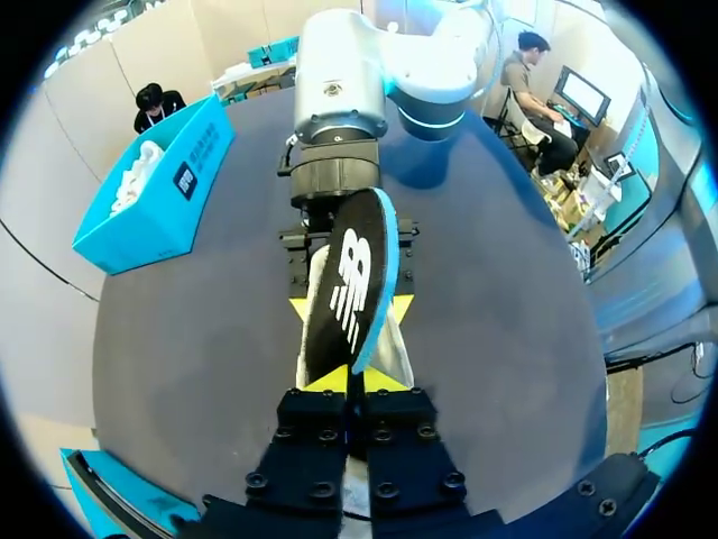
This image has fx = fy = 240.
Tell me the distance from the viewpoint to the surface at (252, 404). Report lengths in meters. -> 0.23 meters
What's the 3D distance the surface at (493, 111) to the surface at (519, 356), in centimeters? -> 223 centimeters
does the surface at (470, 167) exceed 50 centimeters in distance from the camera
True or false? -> false
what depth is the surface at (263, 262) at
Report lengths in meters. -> 0.30 meters
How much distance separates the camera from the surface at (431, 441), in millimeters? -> 61 millimeters
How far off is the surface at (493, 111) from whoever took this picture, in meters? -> 1.47 meters
